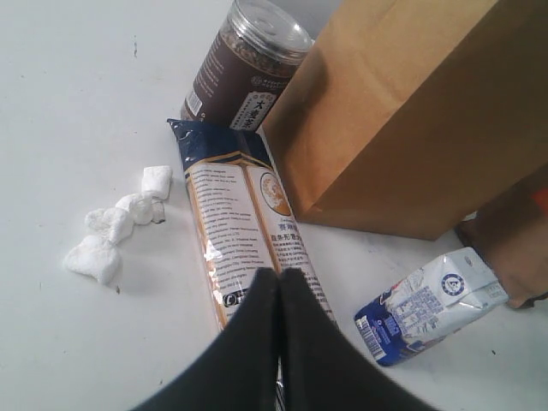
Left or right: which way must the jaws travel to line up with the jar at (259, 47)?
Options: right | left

left

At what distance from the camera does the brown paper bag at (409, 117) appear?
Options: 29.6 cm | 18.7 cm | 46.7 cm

29.6 cm

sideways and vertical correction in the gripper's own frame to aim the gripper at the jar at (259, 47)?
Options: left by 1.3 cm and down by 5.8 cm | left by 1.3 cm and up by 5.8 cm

left by 1.3 cm and up by 5.8 cm

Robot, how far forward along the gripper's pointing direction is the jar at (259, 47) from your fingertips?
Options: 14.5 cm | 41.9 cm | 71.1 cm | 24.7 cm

24.7 cm

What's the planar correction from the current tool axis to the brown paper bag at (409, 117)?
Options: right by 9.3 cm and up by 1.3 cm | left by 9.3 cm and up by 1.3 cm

right by 9.3 cm and up by 1.3 cm

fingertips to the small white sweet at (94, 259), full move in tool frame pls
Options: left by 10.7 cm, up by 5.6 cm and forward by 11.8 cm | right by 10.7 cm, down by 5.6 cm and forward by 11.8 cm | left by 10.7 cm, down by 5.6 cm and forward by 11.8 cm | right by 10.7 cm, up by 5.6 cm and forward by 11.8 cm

left by 10.7 cm, down by 5.6 cm and forward by 11.8 cm

